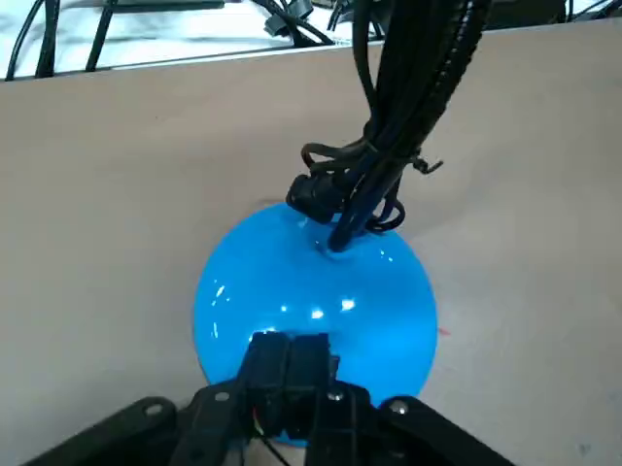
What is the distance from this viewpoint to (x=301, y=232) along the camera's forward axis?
0.220m

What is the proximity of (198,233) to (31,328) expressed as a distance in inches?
3.81

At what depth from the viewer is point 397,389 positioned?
0.661 feet

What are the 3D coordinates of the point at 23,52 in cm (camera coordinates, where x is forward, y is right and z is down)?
(25.7, -20.0, -12.7)

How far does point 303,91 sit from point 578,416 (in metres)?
0.280

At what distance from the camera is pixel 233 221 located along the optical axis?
233 millimetres

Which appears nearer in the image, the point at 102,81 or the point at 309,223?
the point at 309,223

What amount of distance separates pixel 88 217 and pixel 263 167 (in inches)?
4.30

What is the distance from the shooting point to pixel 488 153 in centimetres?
29.1

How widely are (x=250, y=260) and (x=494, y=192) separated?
187 mm

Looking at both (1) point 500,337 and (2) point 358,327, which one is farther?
(1) point 500,337

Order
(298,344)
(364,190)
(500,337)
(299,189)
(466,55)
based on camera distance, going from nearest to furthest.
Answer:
(466,55), (298,344), (364,190), (299,189), (500,337)

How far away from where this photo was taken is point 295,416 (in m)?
0.114

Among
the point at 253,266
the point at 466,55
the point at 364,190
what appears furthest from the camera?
the point at 253,266

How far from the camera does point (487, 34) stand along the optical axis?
0.346 m

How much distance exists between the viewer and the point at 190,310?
20.8 cm

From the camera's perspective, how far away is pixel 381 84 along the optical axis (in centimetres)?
11.4

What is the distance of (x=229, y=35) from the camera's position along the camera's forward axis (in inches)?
11.81

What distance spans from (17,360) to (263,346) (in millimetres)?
142

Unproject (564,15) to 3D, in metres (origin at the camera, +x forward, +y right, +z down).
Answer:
(0.377, 0.253, -0.225)

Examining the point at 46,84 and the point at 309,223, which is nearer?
the point at 309,223

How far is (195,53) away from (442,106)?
238mm

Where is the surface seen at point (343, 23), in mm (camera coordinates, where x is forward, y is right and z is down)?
(326, 26, -186)
